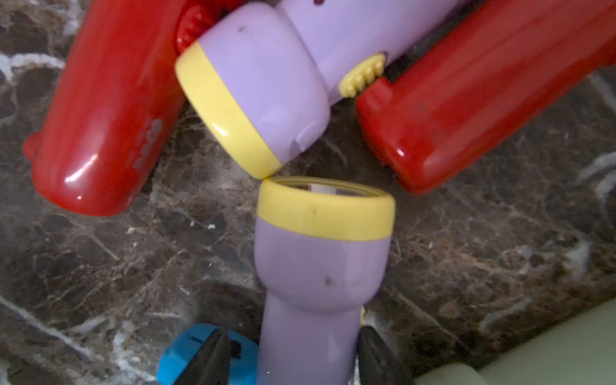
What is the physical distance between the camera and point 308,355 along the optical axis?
81 mm

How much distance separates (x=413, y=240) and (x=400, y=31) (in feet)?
0.247

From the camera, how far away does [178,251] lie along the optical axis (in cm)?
12.0

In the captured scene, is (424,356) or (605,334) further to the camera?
(424,356)

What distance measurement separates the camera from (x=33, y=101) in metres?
0.117

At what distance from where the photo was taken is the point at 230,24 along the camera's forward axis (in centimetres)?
7.0

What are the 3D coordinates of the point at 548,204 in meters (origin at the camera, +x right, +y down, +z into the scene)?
(0.097, 0.005, 0.113)

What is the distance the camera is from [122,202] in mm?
98

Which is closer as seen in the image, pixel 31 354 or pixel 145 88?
pixel 145 88

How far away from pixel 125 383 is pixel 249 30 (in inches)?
6.39

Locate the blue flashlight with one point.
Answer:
(176, 369)

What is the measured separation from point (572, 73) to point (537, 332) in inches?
3.83

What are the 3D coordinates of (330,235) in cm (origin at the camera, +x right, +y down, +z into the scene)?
(0.6, 1.1, 7.1)

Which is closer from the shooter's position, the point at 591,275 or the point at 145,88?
the point at 145,88

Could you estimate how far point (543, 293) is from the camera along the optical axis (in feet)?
0.380

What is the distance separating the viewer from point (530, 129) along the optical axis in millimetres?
110

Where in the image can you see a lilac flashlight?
[320, 268]

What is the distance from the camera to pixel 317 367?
82mm

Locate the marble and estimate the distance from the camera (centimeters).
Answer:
(80, 284), 12.4 centimeters

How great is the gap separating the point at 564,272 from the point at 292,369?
0.382 feet
